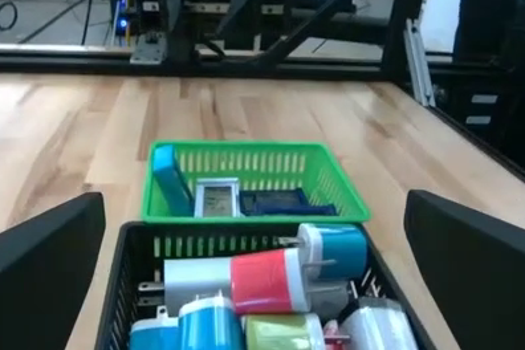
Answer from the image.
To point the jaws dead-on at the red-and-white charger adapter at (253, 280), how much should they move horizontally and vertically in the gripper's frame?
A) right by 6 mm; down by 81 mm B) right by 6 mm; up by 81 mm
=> A
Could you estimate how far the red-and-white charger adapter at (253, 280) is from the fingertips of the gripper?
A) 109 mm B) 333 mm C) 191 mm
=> A
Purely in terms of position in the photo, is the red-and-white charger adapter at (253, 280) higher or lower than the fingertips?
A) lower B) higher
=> A
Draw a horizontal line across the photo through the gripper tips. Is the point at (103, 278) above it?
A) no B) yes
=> A
